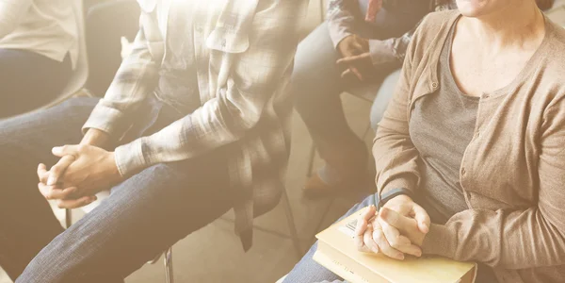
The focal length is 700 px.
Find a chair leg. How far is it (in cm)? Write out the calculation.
Location: (291, 224)
Edge pixels: (283, 189), (299, 258)
Size in the image = √((299 - 283)² + (258 - 189)²) = 71 px
Actual size ≈ 16.5 cm
Distance from the camera = focal length · actual size / size in the image = 700 · 16.5 / 71 = 162.7 cm
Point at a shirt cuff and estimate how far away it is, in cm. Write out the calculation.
Location: (105, 120)
Edge pixels: (88, 118), (126, 125)
Size in the image = √((126 - 88)² + (125 - 118)²) = 39 px
Actual size ≈ 7.6 cm
Distance from the camera = focal length · actual size / size in the image = 700 · 7.6 / 39 = 136.4 cm
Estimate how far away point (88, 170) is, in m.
1.278
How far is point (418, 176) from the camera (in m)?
1.172
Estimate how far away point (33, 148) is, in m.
1.352
